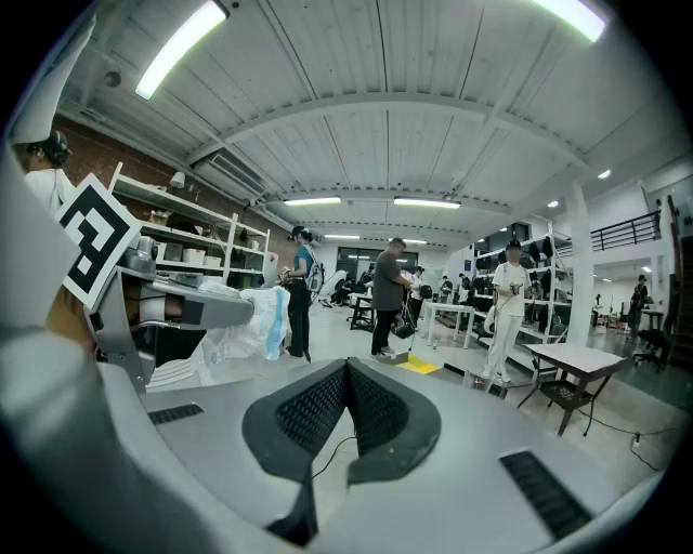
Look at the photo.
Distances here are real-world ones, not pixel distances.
Q: distance between pixel column 299, row 209 and pixel column 370, row 152?
Answer:
About 283 cm.
Depth estimate for pixel column 299, row 209, please.
Answer:
About 429 cm.
Quick one: depth of pixel column 370, row 152?
Answer:
About 202 cm.
Has pixel column 229, row 179 got more than 100 cm of space between it and the camera?
Answer:
Yes.
Which one's nearer, pixel column 338, row 334 or pixel column 296, row 320?
Answer:
Pixel column 296, row 320.
What's the range from the camera to pixel column 356, row 158?
Answer:
About 219 cm.
How far does the camera sit from pixel column 383, row 148?
Answer:
About 191 cm.
